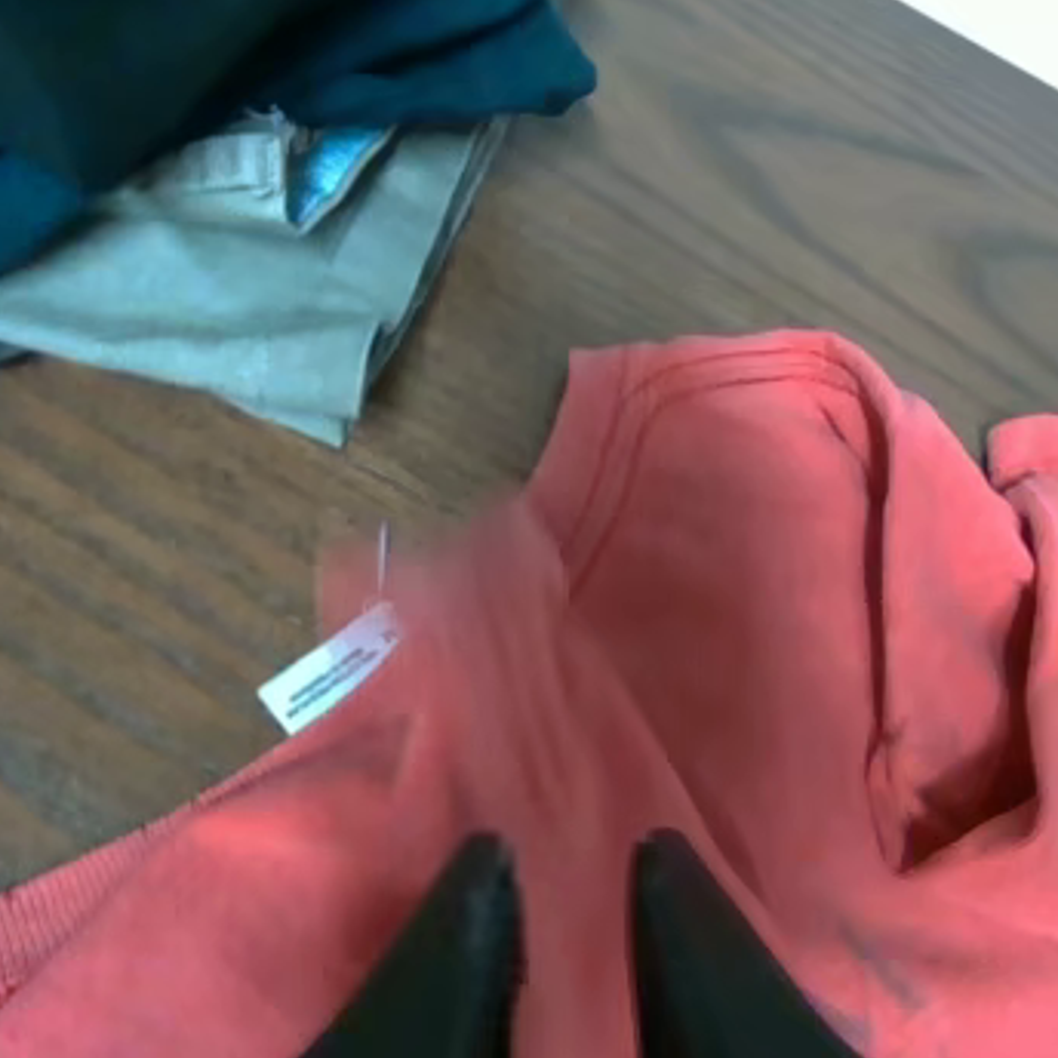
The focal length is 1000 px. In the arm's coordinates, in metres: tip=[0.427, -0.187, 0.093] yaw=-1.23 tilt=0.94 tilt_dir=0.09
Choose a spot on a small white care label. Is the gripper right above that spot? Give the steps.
Small white care label: at (318, 681)
Going straight down, the gripper lands at: (390, 937)
Error right in the image ≈ -0.019 m
Error up in the image ≈ 0.046 m
Image right, in the arm's axes = (cos(yaw), sin(yaw)) = (cos(-1.23), sin(-1.23)) = (0.334, -0.942)
Image up, in the arm's axes = (-sin(yaw), cos(yaw)) = (0.942, 0.334)
Move = error right × image right + error up × image up = -0.019 × (0.334, -0.942) + 0.046 × (0.942, 0.334) = (0.037, 0.033) m
Target = tip + move = (0.427, -0.187) + (0.037, 0.033) = (0.464, -0.154) m
Distance to move = √(0.037² + 0.033²) = 0.050 m
Lined up (within 0.02 m)? 0.050 ≥ 0.02, so no
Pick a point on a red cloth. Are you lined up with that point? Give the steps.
Red cloth: at (791, 635)
Going straight down, the gripper lands at: (390, 937)
Error right in the image ≈ 0.081 m
Error up in the image ≈ 0.064 m
Image right, in the arm's axes = (cos(yaw), sin(yaw)) = (cos(-1.23), sin(-1.23)) = (0.334, -0.942)
Image up, in the arm's axes = (-sin(yaw), cos(yaw)) = (0.942, 0.334)
Move = error right × image right + error up × image up = 0.081 × (0.334, -0.942) + 0.064 × (0.942, 0.334) = (0.087, -0.055) m
Target = tip + move = (0.427, -0.187) + (0.087, -0.055) = (0.514, -0.242) m
Distance to move = √(0.087² + (-0.055)²) = 0.103 m
Lined up (within 0.02 m)? 0.103 ≥ 0.02, so no
